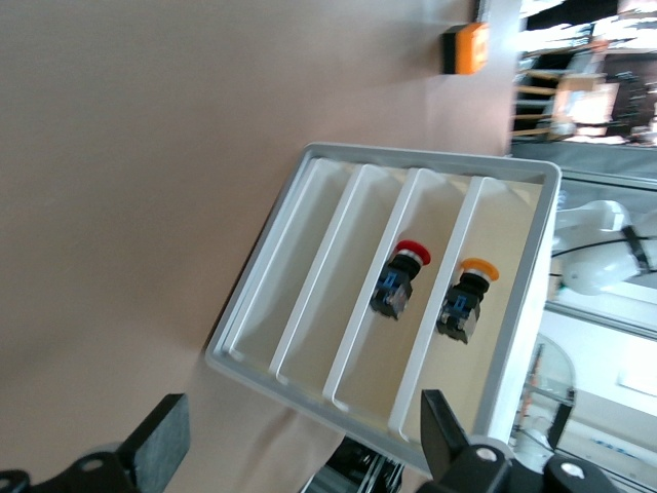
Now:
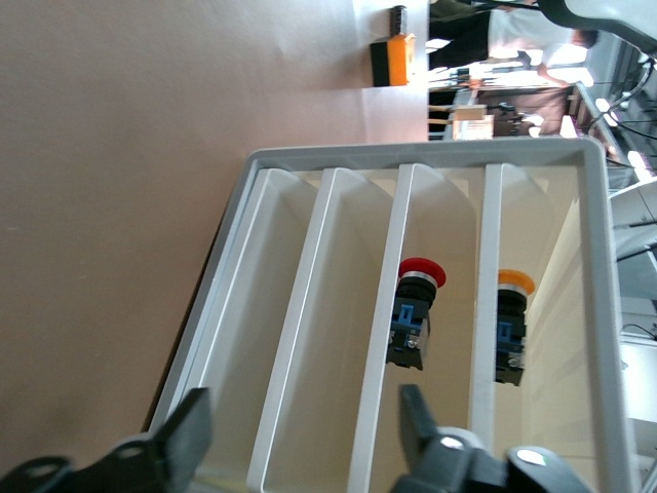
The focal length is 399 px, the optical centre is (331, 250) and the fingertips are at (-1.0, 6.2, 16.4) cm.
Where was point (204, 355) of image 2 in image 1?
[257, 284]
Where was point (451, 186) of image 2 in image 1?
[451, 187]
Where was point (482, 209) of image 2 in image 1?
[459, 211]
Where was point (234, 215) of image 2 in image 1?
[288, 190]
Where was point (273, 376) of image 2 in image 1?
[295, 308]
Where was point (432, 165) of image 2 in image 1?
[436, 170]
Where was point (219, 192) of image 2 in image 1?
[280, 171]
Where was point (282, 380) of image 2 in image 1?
[301, 310]
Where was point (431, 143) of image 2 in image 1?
[439, 152]
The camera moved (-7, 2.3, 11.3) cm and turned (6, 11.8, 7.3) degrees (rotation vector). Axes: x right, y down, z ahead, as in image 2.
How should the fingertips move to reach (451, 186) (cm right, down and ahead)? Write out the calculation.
Same point in image 1: (451, 187)
Lens distortion: small
Without the rotation = (451, 187) rotated by (-6, -11.8, -7.3) degrees = (359, 222)
Shift in x = 359 - 451 = -92 px
Pixels from centre = 359 - 331 = 28 px
Depth = (focal length · move right - pixels from centre · move ahead) / shift = (399 · (-7) - 28 · 11.3) / (-92) = (-2793 - 316.4) / (-92) = -3109.4 / (-92) = 33.8 cm
Right of the camera = (x - centre x) · depth / focal length = (451 - 331) · 33.8 / 399 = 10.2 cm
Down from the camera = (y - centre y) · depth / focal length = (186 - 250) · 33.8 / 399 = -5.4 cm
Offset = (right, down, depth) - fingertips = (10.2, -5.4, 33.8) - (-1.0, 6.2, 16.4) = (11.2, -11.6, 17.4) cm
Is that point where the fingertips would close? no
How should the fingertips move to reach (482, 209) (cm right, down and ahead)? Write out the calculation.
Same point in image 1: (459, 211)
Lens distortion: small
Without the rotation = (459, 211) rotated by (-6, -11.8, -7.3) degrees = (369, 244)
Shift in x = 369 - 482 = -113 px
Pixels from centre = 369 - 331 = 38 px
Depth = (focal length · move right - pixels from centre · move ahead) / shift = (399 · (-7) - 38 · 11.3) / (-113) = (-2793 - 429.4) / (-113) = -3222.4 / (-113) = 28.5 cm
Right of the camera = (x - centre x) · depth / focal length = (482 - 331) · 28.5 / 399 = 10.8 cm
Down from the camera = (y - centre y) · depth / focal length = (209 - 250) · 28.5 / 399 = -2.9 cm
Offset = (right, down, depth) - fingertips = (10.8, -2.9, 28.5) - (-1.0, 6.2, 16.4) = (11.8, -9.1, 12.1) cm
Is that point where the fingertips would close? no
